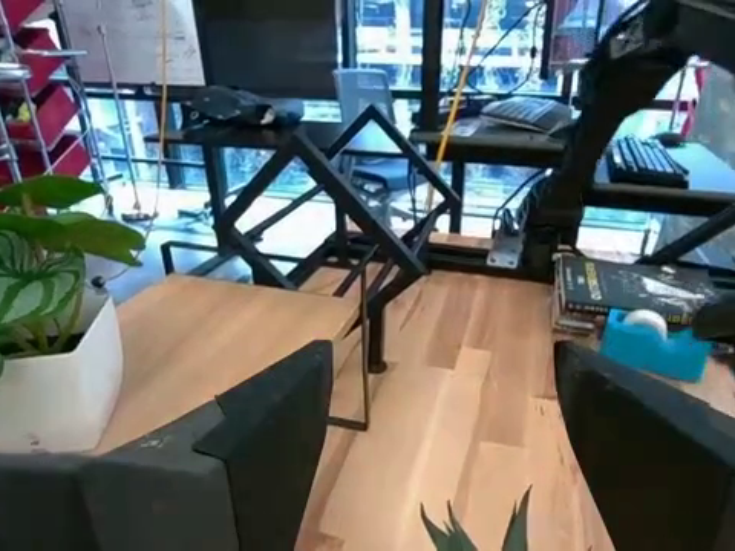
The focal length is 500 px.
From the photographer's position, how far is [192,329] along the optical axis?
0.41 metres

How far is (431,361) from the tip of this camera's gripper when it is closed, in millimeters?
519

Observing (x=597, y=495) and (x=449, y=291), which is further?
(x=449, y=291)

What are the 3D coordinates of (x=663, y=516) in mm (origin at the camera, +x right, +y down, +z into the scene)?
(41, 33, 64)

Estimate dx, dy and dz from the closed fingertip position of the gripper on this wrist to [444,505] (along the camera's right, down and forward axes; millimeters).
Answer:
(50, 181, 318)

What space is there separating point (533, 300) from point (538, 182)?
180 millimetres

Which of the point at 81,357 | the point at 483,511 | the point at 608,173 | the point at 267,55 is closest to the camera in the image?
the point at 81,357

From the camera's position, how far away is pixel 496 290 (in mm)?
771

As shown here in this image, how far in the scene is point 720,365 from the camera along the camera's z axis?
0.57 m

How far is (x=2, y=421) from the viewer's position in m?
0.30

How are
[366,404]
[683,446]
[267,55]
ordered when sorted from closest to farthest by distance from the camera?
1. [683,446]
2. [366,404]
3. [267,55]

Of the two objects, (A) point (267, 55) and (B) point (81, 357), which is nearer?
(B) point (81, 357)

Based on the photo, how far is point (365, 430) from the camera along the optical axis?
20.40 inches

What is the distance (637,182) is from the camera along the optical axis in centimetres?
104.0

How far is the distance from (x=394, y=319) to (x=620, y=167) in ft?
2.25

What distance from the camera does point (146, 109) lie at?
3426 millimetres

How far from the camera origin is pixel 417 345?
650 mm

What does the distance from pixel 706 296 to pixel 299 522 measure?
727mm

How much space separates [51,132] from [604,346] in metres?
3.84

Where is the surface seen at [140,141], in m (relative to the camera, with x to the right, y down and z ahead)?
(-1.554, -0.919, 3.522)

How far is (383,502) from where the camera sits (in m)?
0.43

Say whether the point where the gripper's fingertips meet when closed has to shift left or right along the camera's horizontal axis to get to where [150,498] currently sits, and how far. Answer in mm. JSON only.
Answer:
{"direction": "left", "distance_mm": 36}

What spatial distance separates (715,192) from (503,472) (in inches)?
33.56

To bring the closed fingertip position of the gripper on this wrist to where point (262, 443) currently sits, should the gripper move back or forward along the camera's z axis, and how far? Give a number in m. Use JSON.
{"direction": "back", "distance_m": 0.044}

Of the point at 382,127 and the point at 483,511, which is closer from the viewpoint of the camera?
the point at 483,511

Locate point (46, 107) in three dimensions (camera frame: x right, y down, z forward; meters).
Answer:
(-2.082, -1.091, 3.375)

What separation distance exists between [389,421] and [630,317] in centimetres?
32.4
